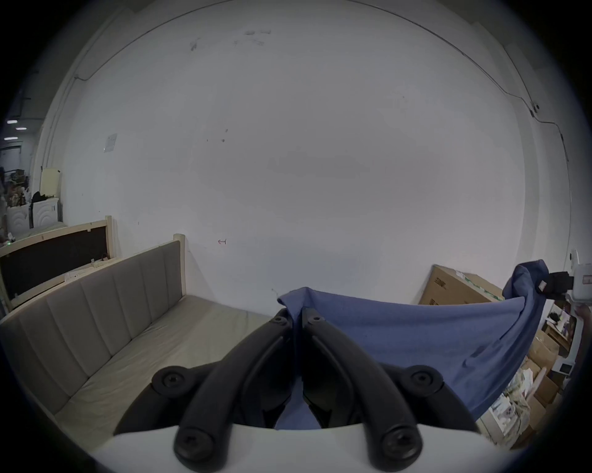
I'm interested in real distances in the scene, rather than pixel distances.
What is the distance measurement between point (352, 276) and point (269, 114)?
0.979 m

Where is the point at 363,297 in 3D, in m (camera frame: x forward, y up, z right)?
(0.928, -0.352, 0.388)

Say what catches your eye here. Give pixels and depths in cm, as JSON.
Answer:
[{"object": "pale green sheet", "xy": [166, 339], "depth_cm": 56.3}]

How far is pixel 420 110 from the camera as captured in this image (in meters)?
0.696

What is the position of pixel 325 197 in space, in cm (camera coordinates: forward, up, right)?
(83.4, 19.3, 14.3)

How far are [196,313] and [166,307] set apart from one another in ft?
0.580

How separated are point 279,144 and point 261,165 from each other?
0.140m

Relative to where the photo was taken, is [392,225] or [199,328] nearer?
[199,328]

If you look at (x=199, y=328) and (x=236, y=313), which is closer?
(x=199, y=328)

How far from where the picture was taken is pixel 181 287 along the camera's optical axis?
2.999ft

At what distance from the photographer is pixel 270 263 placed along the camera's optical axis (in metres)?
0.912

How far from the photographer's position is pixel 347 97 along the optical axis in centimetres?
72.0

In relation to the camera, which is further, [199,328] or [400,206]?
[400,206]

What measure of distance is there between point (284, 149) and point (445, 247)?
1.116 metres

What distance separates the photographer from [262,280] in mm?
932

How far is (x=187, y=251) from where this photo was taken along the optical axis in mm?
923

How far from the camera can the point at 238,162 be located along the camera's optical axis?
0.816m

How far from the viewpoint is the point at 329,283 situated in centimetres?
91.9
